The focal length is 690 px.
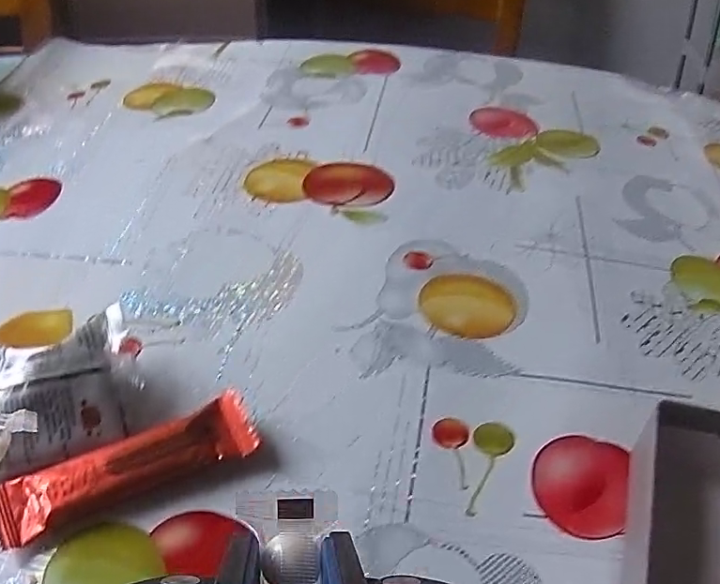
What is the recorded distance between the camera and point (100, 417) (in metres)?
0.296

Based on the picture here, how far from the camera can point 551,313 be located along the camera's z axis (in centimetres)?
37.7

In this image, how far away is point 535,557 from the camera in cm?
26.5

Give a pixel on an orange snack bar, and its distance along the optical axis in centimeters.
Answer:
(130,470), 27.7 centimeters

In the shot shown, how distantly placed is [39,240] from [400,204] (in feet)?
0.778

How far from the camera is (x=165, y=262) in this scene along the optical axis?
0.406 meters

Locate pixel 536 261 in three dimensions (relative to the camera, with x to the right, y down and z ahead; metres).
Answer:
(0.106, -0.020, 0.413)

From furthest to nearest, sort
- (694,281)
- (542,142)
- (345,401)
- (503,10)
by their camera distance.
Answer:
(503,10) → (542,142) → (694,281) → (345,401)

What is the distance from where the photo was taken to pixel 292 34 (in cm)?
130.7

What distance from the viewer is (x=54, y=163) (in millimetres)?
499

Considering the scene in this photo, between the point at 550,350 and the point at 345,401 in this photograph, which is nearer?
the point at 345,401

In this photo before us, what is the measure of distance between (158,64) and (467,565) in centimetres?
55.9

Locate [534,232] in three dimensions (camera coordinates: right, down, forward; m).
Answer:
(0.110, -0.039, 0.434)

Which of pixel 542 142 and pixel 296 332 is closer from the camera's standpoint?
pixel 296 332

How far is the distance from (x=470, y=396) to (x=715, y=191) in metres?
0.304

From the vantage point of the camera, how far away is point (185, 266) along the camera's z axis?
40.2cm

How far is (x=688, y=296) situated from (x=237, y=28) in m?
1.005

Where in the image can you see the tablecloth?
(467, 191)

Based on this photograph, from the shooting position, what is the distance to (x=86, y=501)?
0.886ft

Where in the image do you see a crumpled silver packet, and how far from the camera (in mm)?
[54, 388], 294 mm

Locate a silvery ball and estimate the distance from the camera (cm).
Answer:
(291,557), 12.7 cm
